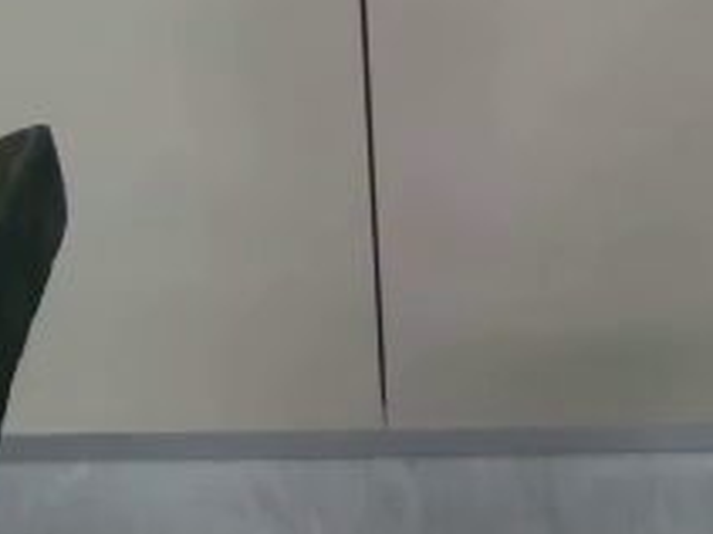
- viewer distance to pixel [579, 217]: 632 millimeters
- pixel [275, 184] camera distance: 614 millimeters
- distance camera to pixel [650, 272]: 665 millimeters
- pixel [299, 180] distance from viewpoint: 612 millimeters
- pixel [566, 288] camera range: 677 millimeters
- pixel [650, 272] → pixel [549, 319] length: 72 millimeters
